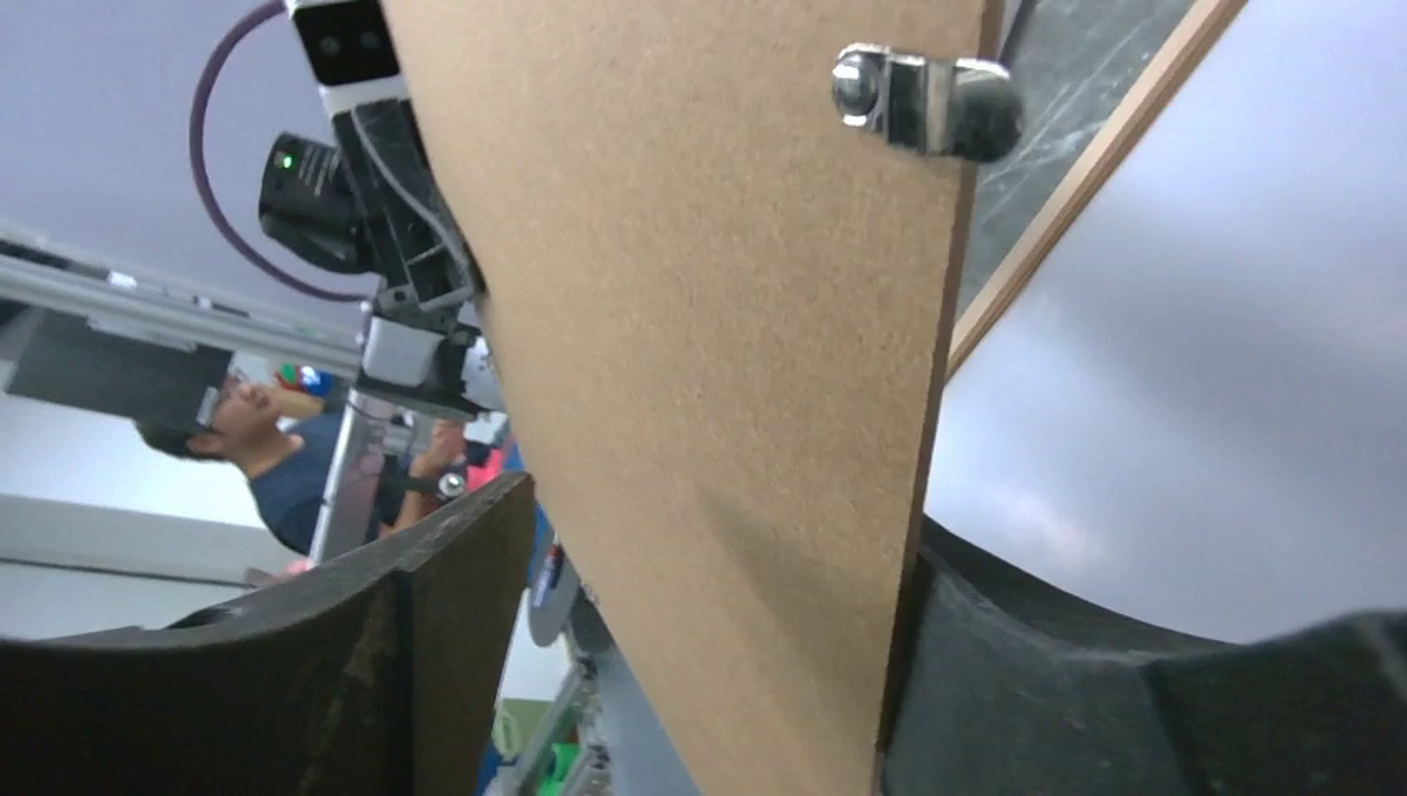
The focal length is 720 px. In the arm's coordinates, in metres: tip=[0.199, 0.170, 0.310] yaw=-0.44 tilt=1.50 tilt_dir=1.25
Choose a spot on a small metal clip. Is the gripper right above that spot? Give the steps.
Small metal clip: at (939, 106)
Where the gripper would land: (709, 490)
Offset right in the image: about 0.094 m
Offset up in the image: about -0.005 m (measured in the arm's xy plane; from this camera angle, the point appears above the landing spot)
Image right, in the arm's axes = (cos(yaw), sin(yaw)) = (cos(-0.44), sin(-0.44)) = (0.905, -0.426)
Image up, in the arm's axes = (-sin(yaw), cos(yaw)) = (0.426, 0.905)
Move = offset right * image right + offset up * image up = 0.094 * (0.905, -0.426) + (-0.005) * (0.426, 0.905) = (0.083, -0.045) m
New position = tip + move = (0.199, 0.170) + (0.083, -0.045) = (0.282, 0.125) m
Length of the move = sqrt(0.083^2 + (-0.045)^2) = 0.094 m
Lined up (within 0.02 m)? 0.094 >= 0.02, so no
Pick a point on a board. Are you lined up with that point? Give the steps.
Board: at (715, 244)
Where the gripper would land: (709, 490)
Offset right in the image: about 0.048 m
Offset up in the image: about 0.018 m
Image right, in the arm's axes = (cos(yaw), sin(yaw)) = (cos(-0.44), sin(-0.44)) = (0.905, -0.426)
Image up, in the arm's axes = (-sin(yaw), cos(yaw)) = (0.426, 0.905)
Move = offset right * image right + offset up * image up = 0.048 * (0.905, -0.426) + 0.018 * (0.426, 0.905) = (0.051, -0.004) m
New position = tip + move = (0.199, 0.170) + (0.051, -0.004) = (0.250, 0.166) m
Length of the move = sqrt(0.051^2 + (-0.004)^2) = 0.051 m
Lined up (within 0.02 m)? 0.051 >= 0.02, so no
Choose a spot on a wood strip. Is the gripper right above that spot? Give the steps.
Wood strip: at (1203, 37)
Where the gripper would land: (709, 490)
Offset right in the image: about 0.058 m
Offset up in the image: about 0.320 m
Image right, in the arm's axes = (cos(yaw), sin(yaw)) = (cos(-0.44), sin(-0.44)) = (0.905, -0.426)
Image up, in the arm's axes = (-sin(yaw), cos(yaw)) = (0.426, 0.905)
Move = offset right * image right + offset up * image up = 0.058 * (0.905, -0.426) + 0.320 * (0.426, 0.905) = (0.189, 0.265) m
New position = tip + move = (0.199, 0.170) + (0.189, 0.265) = (0.388, 0.435) m
Length of the move = sqrt(0.189^2 + 0.265^2) = 0.325 m
Lined up (within 0.02 m)? 0.325 >= 0.02, so no
